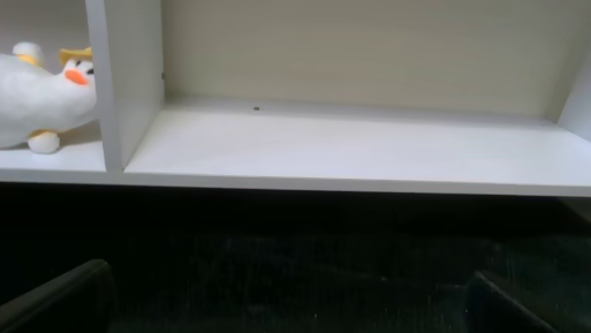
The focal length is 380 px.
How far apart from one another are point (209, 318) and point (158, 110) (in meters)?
0.231

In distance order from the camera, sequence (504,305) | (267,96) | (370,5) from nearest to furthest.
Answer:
1. (504,305)
2. (370,5)
3. (267,96)

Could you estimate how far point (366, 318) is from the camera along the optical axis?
1.032 feet

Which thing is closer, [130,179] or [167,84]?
[130,179]

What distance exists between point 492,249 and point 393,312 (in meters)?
0.161

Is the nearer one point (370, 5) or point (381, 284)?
point (381, 284)

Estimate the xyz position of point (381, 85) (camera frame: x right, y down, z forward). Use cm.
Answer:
(11.5, -10.7, 49.9)

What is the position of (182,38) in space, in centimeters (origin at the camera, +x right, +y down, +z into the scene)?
(-13.5, -15.3, 44.5)

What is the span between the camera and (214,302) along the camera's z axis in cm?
31.4

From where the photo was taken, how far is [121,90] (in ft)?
0.971

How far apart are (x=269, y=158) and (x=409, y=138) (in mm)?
169

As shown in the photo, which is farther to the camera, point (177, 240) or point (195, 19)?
point (195, 19)

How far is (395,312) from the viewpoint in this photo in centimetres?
32.2

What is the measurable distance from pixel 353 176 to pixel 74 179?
226 millimetres

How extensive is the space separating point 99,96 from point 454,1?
0.410 metres

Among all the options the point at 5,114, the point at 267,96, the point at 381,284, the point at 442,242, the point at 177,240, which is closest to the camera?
the point at 5,114

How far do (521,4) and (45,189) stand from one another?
0.613m

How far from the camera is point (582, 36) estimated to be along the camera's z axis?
48.7 centimetres

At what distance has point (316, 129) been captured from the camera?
414mm

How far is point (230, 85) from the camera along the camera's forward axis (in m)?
0.479

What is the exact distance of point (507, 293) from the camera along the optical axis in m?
0.086

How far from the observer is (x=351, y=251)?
15.16 inches

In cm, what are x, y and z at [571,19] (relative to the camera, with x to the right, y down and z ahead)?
(35.5, -18.9, 47.5)
